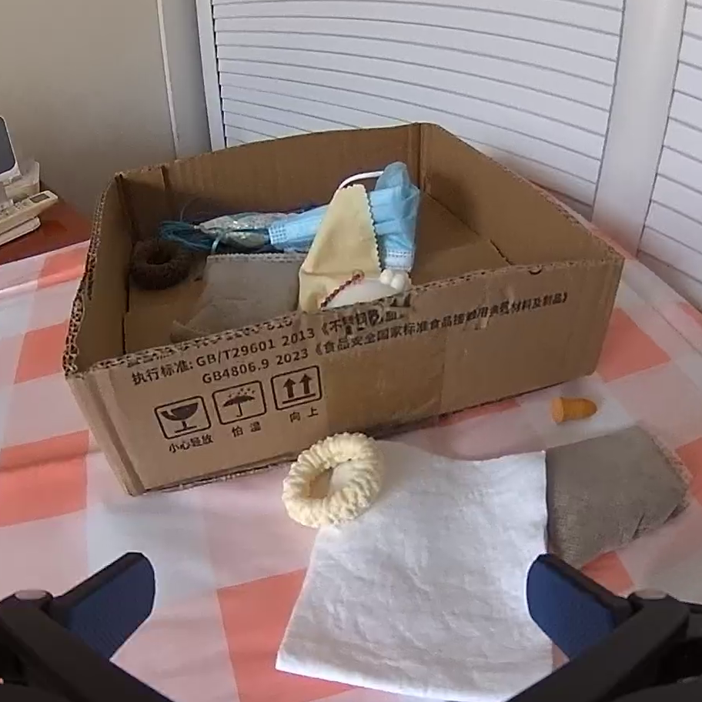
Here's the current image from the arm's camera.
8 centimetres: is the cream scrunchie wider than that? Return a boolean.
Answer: False
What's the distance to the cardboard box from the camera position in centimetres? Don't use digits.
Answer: Twenty-four centimetres.
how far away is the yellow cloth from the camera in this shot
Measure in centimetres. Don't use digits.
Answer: Thirty-one centimetres.
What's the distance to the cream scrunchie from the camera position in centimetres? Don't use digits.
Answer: Twenty-two centimetres.
